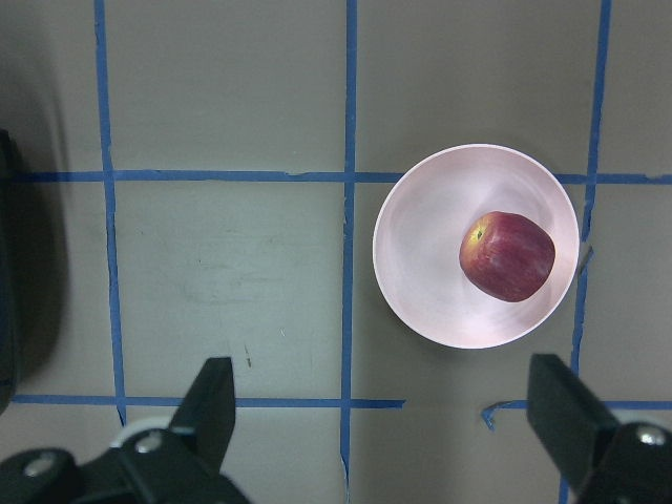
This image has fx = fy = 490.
| required lateral move for the apple | right |
